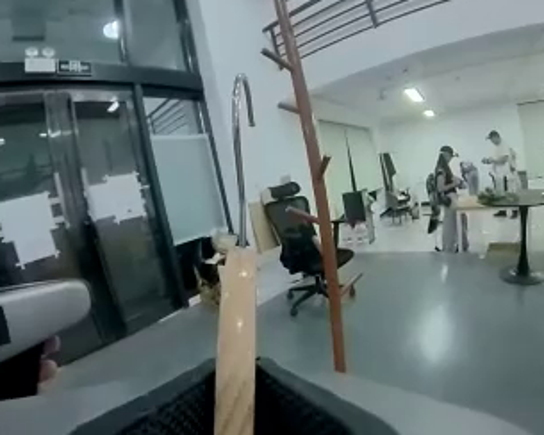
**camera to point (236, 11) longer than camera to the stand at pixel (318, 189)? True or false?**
true

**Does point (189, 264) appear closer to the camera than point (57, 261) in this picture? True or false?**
false

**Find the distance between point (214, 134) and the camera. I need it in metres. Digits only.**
3.46

